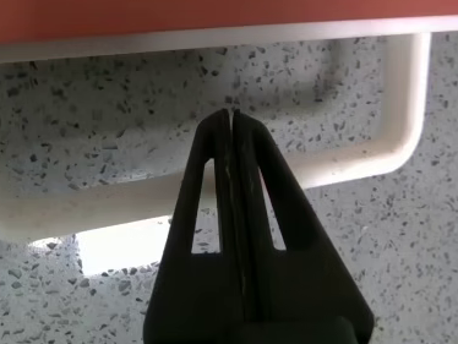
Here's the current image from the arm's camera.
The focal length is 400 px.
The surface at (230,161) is 0.057m above the work surface.
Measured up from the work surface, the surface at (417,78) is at 0.045m.
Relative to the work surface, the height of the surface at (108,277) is 0.000m.
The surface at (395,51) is 0.040m above the work surface.
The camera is 0.150m above the work surface.
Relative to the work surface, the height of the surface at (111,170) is 0.000m.
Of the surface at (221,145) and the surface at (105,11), the surface at (105,11) is higher.
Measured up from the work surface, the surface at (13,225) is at 0.044m.
